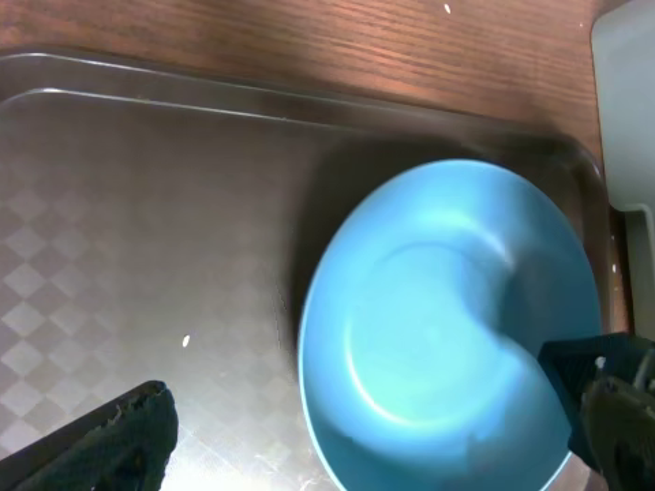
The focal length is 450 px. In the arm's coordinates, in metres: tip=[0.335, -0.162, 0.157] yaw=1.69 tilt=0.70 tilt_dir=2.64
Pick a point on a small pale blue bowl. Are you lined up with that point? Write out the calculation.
Small pale blue bowl: pixel (453, 284)
Where the gripper would land, going straight down: (242, 332)
Gap right in the picture ≈ 0.134 m
Gap up in the picture ≈ 0.028 m
Picture right, in the arm's axes = (cos(yaw), sin(yaw)) = (cos(1.69), sin(1.69)) = (-0.119, 0.993)
Picture up, in the arm's axes = (-sin(yaw), cos(yaw)) = (-0.993, -0.119)
Move = gap right · picture right + gap up · picture up = 0.134 · (-0.119, 0.993) + 0.028 · (-0.993, -0.119) = (-0.044, 0.130) m
Goal = tip + move = (0.335, -0.162) + (-0.044, 0.130) = (0.291, -0.032) m
Distance to move = √((-0.044)² + 0.130²) = 0.137 m
Lined up (within 0.02 m)? 0.137 ≥ 0.02, so no
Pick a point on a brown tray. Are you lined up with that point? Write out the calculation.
Brown tray: pixel (150, 188)
Where the gripper would land, going straight down: (242, 332)
Gap right in the picture ≈ -0.050 m
Gap up in the picture ≈ 0.074 m
Picture right, in the arm's axes = (cos(yaw), sin(yaw)) = (cos(1.69), sin(1.69)) = (-0.119, 0.993)
Picture up, in the arm's axes = (-sin(yaw), cos(yaw)) = (-0.993, -0.119)
Move = gap right · picture right + gap up · picture up = -0.050 · (-0.119, 0.993) + 0.074 · (-0.993, -0.119) = (-0.068, -0.058) m
Goal = tip + move = (0.335, -0.162) + (-0.068, -0.058) = (0.267, -0.220) m
Distance to move = √((-0.068)² + (-0.058)²) = 0.089 m
Lined up (within 0.02 m)? 0.089 ≥ 0.02, so no
